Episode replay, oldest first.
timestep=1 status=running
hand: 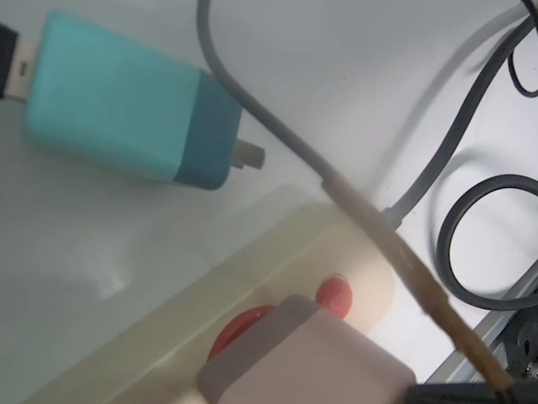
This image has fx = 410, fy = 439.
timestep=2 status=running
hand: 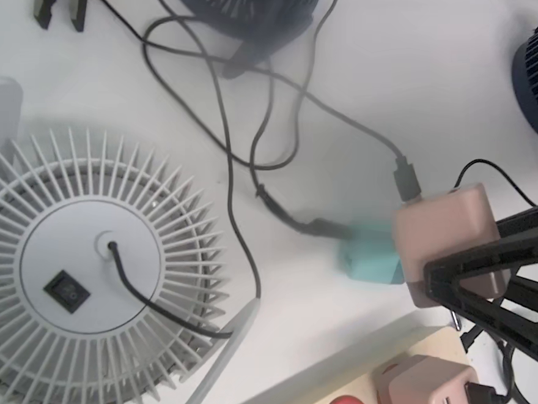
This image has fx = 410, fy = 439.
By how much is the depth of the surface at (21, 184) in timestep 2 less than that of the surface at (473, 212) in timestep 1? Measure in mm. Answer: 58 mm
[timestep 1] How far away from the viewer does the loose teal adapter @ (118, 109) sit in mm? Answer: ~97 mm
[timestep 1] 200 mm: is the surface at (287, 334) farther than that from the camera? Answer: No
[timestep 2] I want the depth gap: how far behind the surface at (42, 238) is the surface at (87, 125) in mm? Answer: ~85 mm
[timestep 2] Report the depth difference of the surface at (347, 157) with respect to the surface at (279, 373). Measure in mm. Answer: ~69 mm
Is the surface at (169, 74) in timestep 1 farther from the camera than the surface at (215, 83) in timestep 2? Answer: No
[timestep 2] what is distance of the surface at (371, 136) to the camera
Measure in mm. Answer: ~347 mm
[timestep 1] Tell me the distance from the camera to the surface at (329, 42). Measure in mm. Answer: ~175 mm
